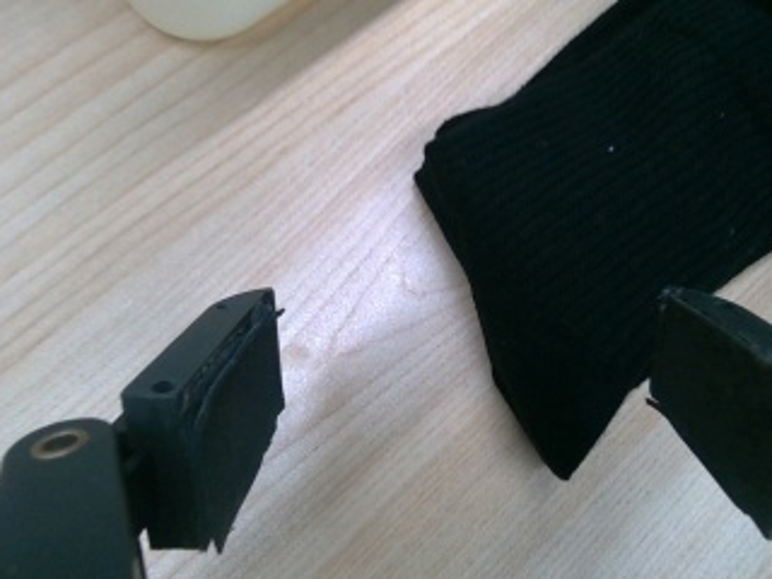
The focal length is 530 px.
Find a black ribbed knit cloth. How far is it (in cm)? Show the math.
Pixel: (720, 114)
Endpoints: (560, 53), (748, 263)
Size in the image = sqrt((748 - 560)^2 + (263 - 53)^2) = 282 px
Real size ≈ 8.5 cm
Depth = focal length * real size / size in the image = 530 * 8.5 / 282 = 16.0 cm
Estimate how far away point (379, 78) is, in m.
0.169
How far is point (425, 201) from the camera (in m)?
0.157
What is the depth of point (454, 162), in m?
0.142
